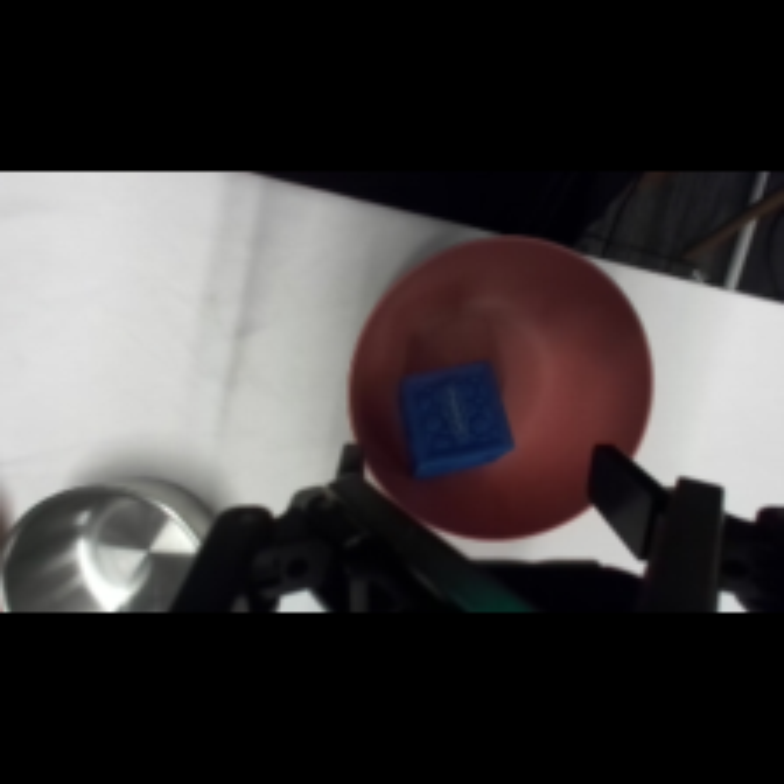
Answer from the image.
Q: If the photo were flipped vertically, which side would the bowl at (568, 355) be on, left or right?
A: right
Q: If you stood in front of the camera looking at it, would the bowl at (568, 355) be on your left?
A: yes
